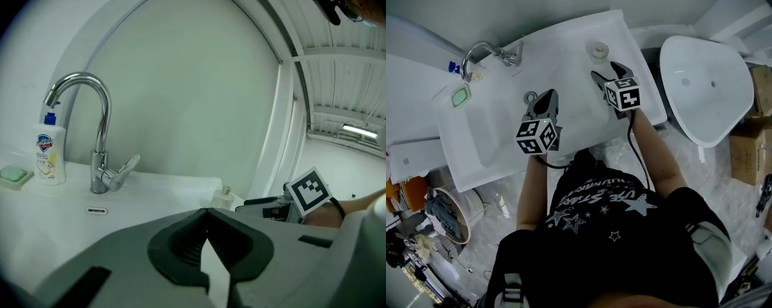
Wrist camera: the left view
Question: Is the point at (196, 113) nearer to the camera than the point at (259, 167), or the other way round?
Answer: the point at (196, 113)

Question: I'd like to know which is nearer the camera: the point at (133, 80) or the point at (155, 199).
Answer: the point at (155, 199)

Question: Who is nearer to the camera, the point at (159, 205) or the point at (187, 128)?
Answer: the point at (159, 205)

Question: Along the viewing direction, how far away is the point at (118, 212)?
Answer: 19.0 cm

Question: I'm wondering how far the point at (187, 128) is from the point at (133, 80).
Answer: 30.3 cm

